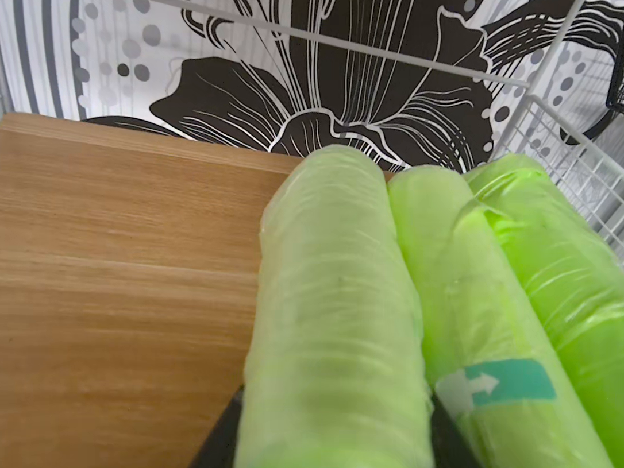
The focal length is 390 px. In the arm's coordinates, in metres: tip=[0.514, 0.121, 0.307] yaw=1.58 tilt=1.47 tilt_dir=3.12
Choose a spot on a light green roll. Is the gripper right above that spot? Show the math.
Light green roll: at (331, 317)
Spot straight below the gripper: (336, 405)
Gap right in the image ≈ -0.007 m
Gap up in the image ≈ 0.002 m
Image right, in the arm's axes = (cos(yaw), sin(yaw)) = (cos(1.58), sin(1.58)) = (-0.009, 1.000)
Image up, in the arm's axes = (-sin(yaw), cos(yaw)) = (-1.000, -0.009)
Move = gap right × image right + gap up × image up = -0.007 × (-0.009, 1.000) + 0.002 × (-1.000, -0.009) = (-0.002, -0.007) m
New position = tip + move = (0.514, 0.121) + (-0.002, -0.007) = (0.512, 0.114) m
Length of the move = √((-0.002)² + (-0.007)²) = 0.007 m
Lined up (within 0.02 m)? 0.007 < 0.02, so yes
